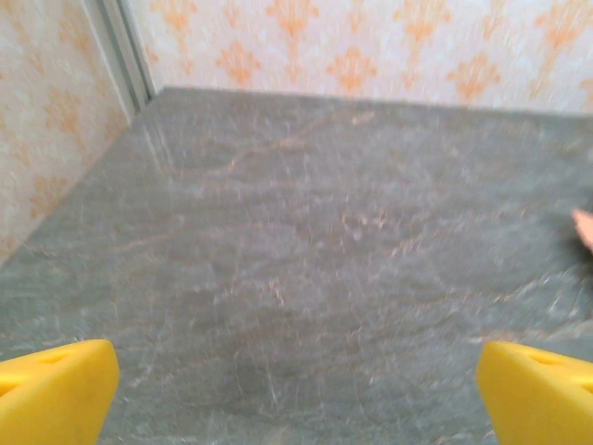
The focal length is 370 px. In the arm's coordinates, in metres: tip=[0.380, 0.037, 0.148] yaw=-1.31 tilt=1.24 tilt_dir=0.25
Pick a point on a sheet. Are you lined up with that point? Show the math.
Sheet: at (584, 229)
Spot straight below the gripper: below the picture
Gap right in the picture: about 0.225 m
Gap up in the picture: about 0.155 m
Picture right, in the arm's axes = (cos(yaw), sin(yaw)) = (cos(-1.31), sin(-1.31)) = (0.258, -0.966)
Picture up, in the arm's axes = (-sin(yaw), cos(yaw)) = (0.966, 0.258)
Move = gap right * picture right + gap up * picture up = 0.225 * (0.258, -0.966) + 0.155 * (0.966, 0.258) = (0.208, -0.177) m
New position = tip + move = (0.380, 0.037) + (0.208, -0.177) = (0.588, -0.140) m
Distance to move = sqrt(0.208^2 + (-0.177)^2) = 0.273 m
Lined up (within 0.02 m)? 0.273 >= 0.02, so no
